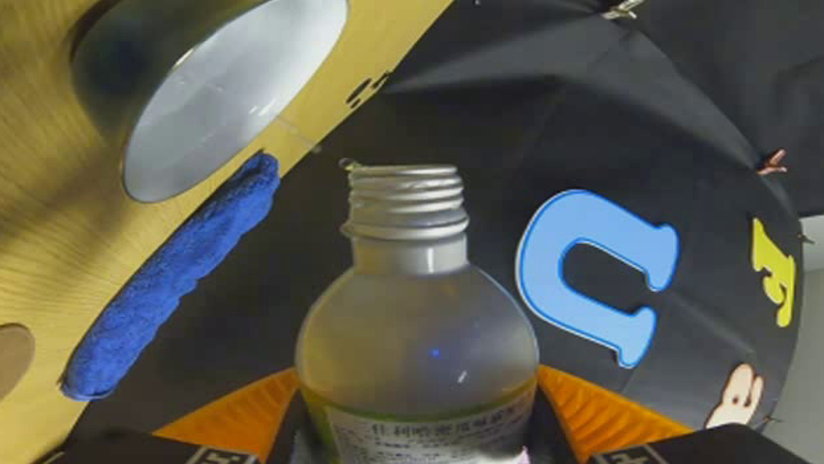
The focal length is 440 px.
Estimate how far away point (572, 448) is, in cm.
8.6
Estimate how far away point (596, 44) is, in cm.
56.8
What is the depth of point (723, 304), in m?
0.590
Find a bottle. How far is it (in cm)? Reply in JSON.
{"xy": [413, 354], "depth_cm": 9.4}
